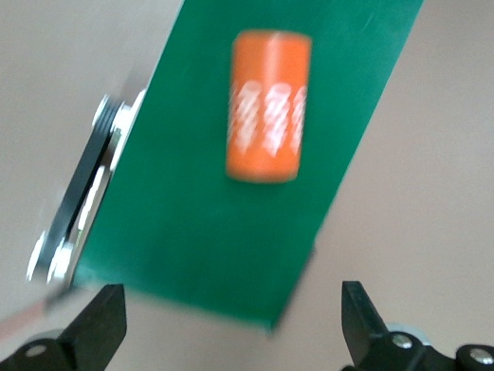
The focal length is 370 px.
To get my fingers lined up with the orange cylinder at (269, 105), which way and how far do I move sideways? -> right 0.017 metres
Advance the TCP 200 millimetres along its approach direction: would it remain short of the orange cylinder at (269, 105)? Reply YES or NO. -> NO
